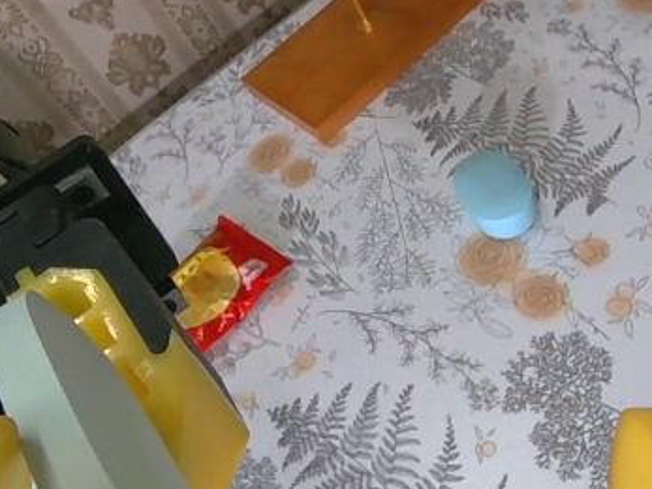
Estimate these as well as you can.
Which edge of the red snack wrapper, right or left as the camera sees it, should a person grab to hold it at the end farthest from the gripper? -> left
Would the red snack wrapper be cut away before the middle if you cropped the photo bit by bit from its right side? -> no
